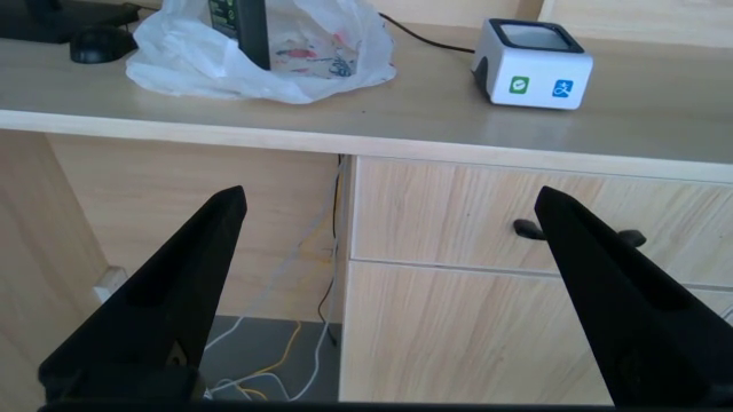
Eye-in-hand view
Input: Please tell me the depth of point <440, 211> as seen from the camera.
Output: Approx. 379 mm
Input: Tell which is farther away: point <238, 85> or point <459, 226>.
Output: Point <459, 226>
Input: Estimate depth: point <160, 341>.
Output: Approx. 75 mm
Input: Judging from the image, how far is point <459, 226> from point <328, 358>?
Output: Approx. 860 mm
